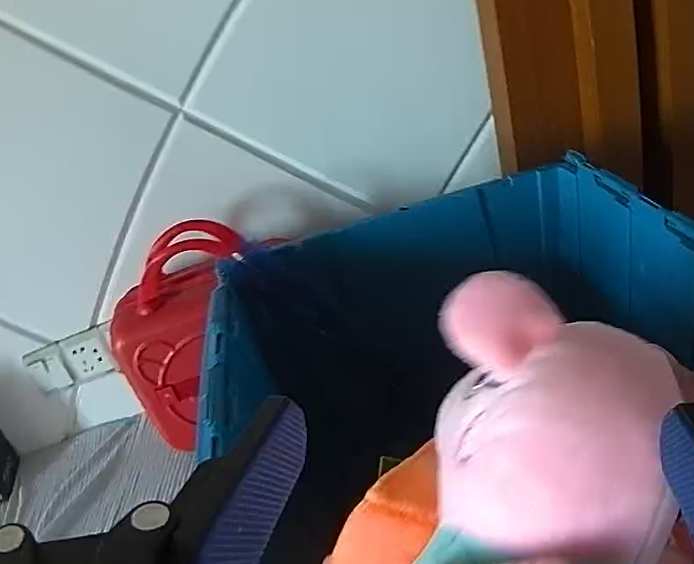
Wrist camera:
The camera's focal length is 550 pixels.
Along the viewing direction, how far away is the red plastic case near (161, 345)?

66.1 cm.

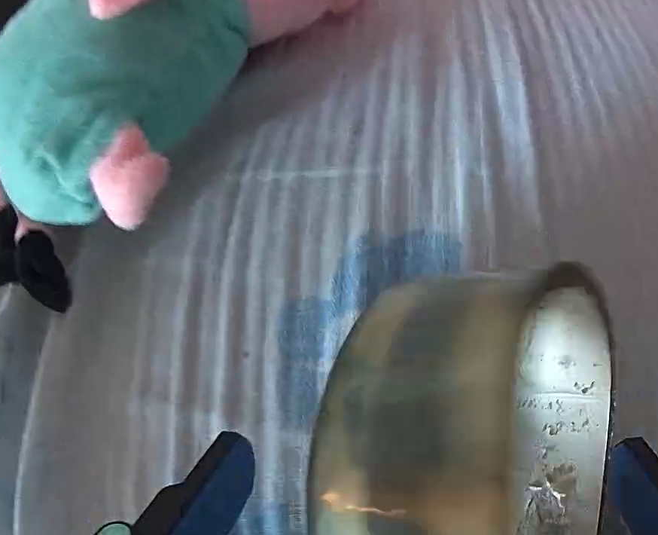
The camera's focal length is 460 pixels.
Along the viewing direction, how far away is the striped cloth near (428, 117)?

16.5 cm.

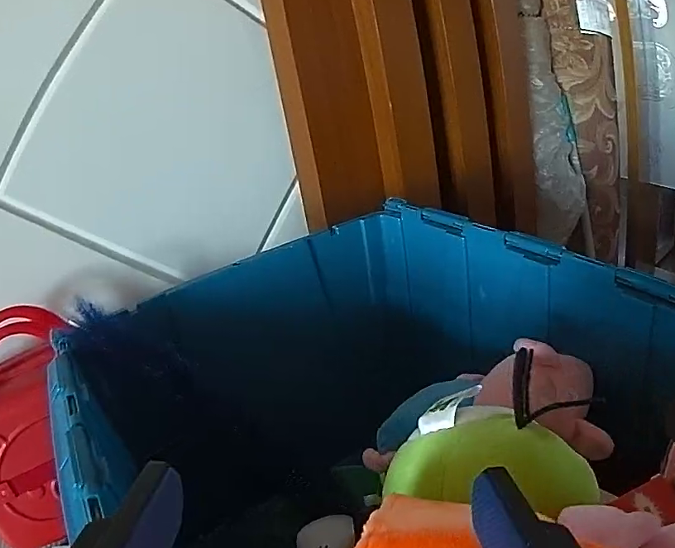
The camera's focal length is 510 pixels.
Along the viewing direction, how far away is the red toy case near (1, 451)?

46.5 cm.

